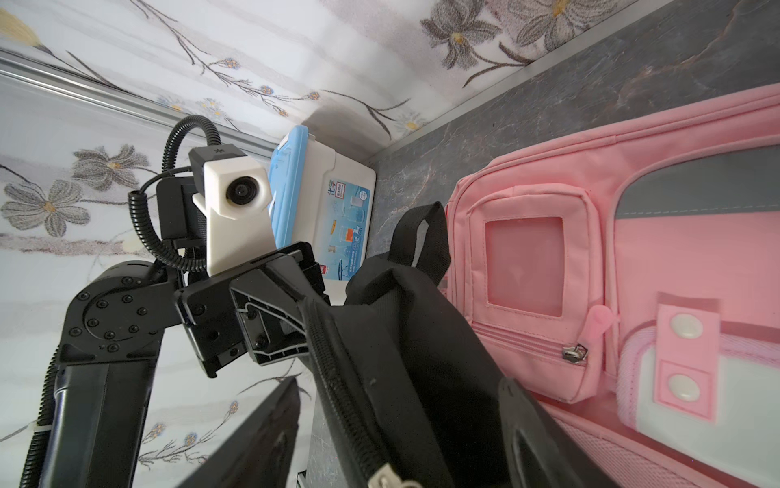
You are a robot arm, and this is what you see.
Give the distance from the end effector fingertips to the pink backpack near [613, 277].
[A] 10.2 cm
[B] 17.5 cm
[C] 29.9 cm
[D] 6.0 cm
B
